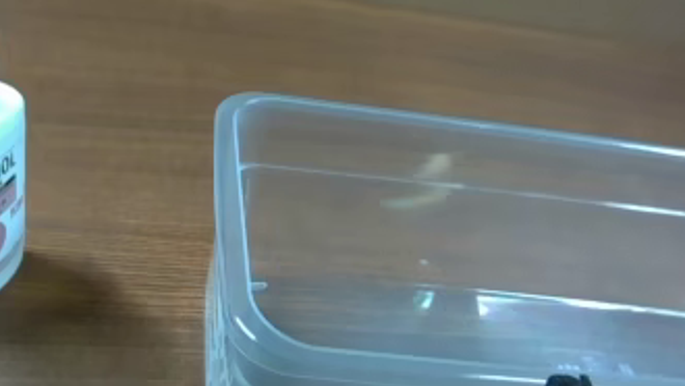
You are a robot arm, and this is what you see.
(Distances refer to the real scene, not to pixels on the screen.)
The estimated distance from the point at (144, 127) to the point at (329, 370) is 25.4 centimetres.
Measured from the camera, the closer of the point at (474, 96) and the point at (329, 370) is the point at (329, 370).
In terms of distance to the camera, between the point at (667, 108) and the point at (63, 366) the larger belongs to the point at (667, 108).
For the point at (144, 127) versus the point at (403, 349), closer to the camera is the point at (403, 349).
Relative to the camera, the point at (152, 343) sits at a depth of 28.3 centimetres.
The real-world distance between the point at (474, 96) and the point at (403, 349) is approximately 27.0 centimetres.
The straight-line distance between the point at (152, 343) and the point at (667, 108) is 49.3 centimetres.
